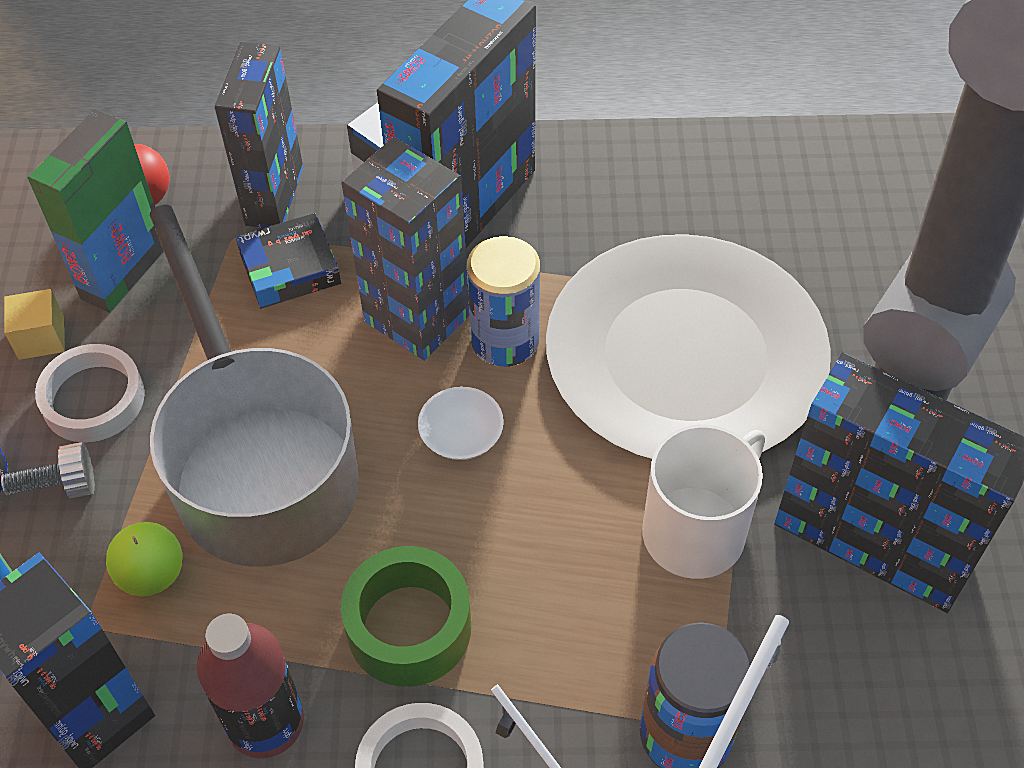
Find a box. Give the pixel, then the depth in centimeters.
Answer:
(66, 665), 98.3 centimeters

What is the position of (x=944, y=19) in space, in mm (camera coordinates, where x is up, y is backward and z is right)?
(699, -2645, 830)

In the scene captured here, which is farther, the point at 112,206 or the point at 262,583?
the point at 112,206

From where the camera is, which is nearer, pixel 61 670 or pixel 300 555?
pixel 61 670

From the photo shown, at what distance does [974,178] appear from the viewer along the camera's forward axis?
0.944 meters

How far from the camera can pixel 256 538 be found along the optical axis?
115.8 centimetres

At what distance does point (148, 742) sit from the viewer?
111.8cm

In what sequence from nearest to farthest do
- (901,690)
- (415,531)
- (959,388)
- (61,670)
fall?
(61,670) < (901,690) < (415,531) < (959,388)

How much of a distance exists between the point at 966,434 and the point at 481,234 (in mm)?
562

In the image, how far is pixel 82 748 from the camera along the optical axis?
3.524 ft

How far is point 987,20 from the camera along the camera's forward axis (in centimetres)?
83.2

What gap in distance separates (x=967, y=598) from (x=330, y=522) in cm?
55.2

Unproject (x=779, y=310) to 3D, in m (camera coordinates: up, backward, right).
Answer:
(0.072, -1.342, 0.260)

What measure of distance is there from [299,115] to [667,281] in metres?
1.327

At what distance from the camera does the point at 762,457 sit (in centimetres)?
126.3

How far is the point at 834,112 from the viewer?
2.509 metres

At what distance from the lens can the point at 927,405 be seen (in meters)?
1.059

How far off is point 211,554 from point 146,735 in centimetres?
16.7
